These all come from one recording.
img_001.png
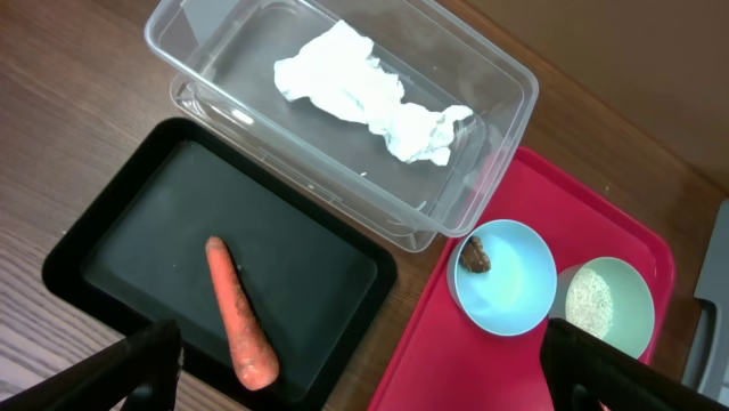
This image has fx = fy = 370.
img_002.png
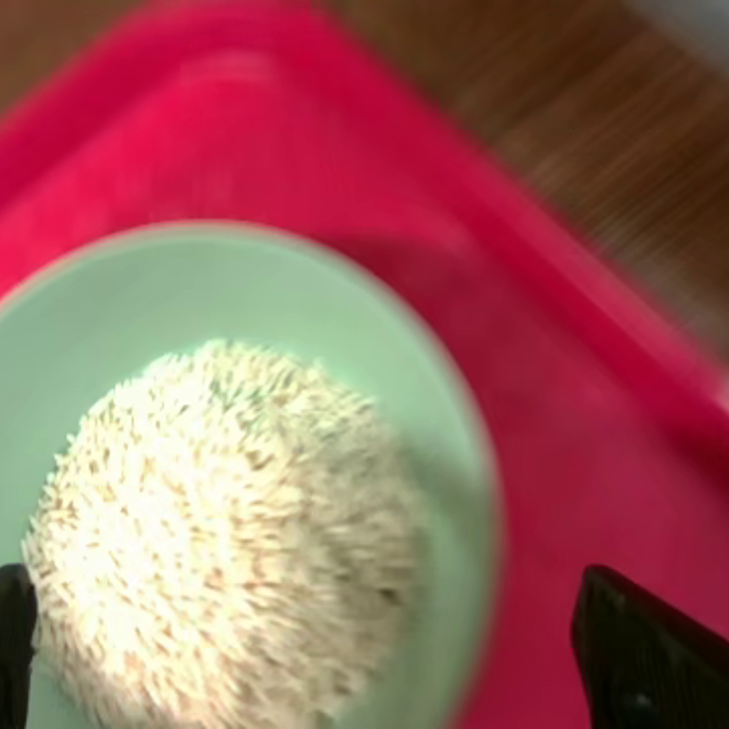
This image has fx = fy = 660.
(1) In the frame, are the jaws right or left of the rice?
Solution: right
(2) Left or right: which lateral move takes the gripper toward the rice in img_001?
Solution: right
